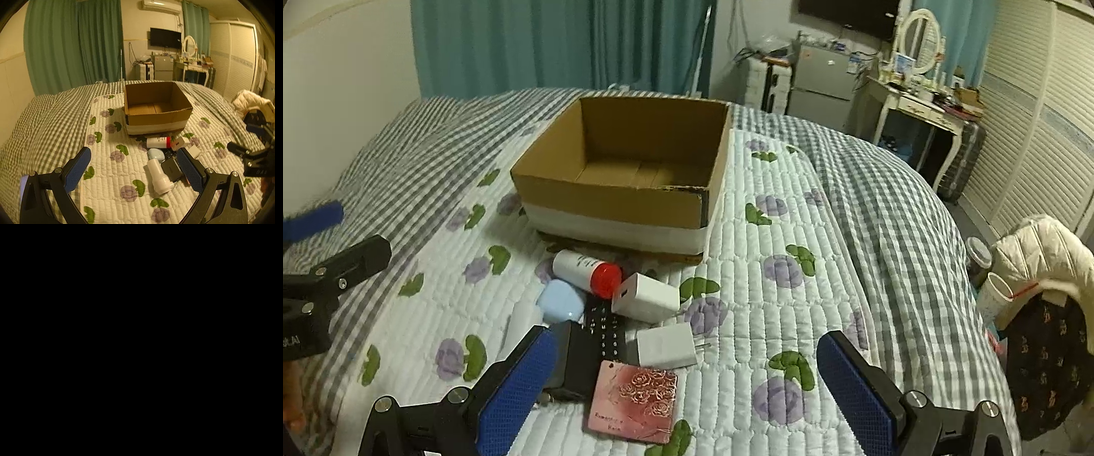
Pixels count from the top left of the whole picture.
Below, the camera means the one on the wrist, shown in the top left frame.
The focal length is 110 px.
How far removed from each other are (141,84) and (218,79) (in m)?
2.501

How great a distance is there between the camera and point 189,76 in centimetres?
212.7

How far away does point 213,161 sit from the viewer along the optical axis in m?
0.246

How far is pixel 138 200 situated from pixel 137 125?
207 millimetres

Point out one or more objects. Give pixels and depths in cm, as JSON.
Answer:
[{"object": "white cylinder", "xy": [159, 175], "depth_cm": 22.4}, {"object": "cardboard box", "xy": [155, 124], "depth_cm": 31.1}]

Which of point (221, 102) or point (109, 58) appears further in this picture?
point (109, 58)

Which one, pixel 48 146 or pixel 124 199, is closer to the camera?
pixel 124 199

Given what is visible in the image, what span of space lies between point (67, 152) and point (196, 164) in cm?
29.8

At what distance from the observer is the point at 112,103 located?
502mm

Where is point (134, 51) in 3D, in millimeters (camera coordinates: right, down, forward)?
(28, -1363, 1883)

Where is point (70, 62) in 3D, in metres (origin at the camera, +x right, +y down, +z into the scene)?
(-1.019, -0.890, 1.306)

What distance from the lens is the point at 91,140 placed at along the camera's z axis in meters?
0.329

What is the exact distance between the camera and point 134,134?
1.159 ft

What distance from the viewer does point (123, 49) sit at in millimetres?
1847

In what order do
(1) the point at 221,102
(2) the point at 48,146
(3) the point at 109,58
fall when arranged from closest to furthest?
(2) the point at 48,146
(1) the point at 221,102
(3) the point at 109,58

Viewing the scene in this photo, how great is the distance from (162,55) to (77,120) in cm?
196.5

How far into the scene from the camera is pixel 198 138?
32.3 cm

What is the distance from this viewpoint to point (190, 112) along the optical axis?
0.301 m
